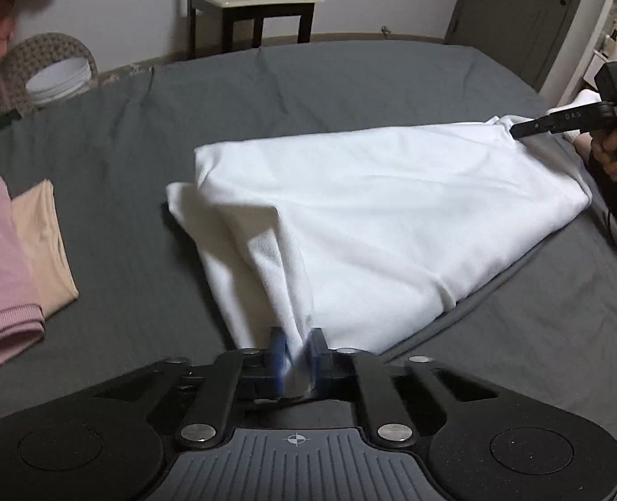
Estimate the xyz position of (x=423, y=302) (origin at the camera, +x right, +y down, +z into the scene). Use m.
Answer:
(0.069, 0.031, 0.190)

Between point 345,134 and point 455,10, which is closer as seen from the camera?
point 345,134

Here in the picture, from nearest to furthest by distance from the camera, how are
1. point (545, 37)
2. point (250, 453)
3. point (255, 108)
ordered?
point (250, 453) < point (255, 108) < point (545, 37)

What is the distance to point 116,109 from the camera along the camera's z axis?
0.31 meters

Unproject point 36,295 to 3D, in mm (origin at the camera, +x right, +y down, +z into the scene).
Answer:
(-181, 30, 167)

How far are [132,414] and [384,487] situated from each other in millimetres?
55

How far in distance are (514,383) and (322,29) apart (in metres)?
2.01

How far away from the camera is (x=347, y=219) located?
0.684 feet

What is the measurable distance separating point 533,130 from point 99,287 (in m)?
0.50

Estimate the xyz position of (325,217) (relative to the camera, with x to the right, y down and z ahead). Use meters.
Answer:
(0.010, -0.020, 0.200)

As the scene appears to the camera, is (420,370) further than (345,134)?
No

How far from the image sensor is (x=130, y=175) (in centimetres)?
25.9

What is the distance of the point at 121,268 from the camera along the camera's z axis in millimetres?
209

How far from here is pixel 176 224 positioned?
236 millimetres

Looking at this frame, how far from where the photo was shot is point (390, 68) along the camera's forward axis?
0.48m

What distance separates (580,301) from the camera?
250 millimetres

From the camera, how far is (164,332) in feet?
0.62

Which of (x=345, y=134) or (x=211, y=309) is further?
(x=345, y=134)

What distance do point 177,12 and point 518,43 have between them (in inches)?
84.87

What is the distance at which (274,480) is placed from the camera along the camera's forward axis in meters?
0.05

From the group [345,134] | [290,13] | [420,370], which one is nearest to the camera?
[420,370]

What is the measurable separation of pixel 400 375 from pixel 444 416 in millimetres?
24

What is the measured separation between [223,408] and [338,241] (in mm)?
131
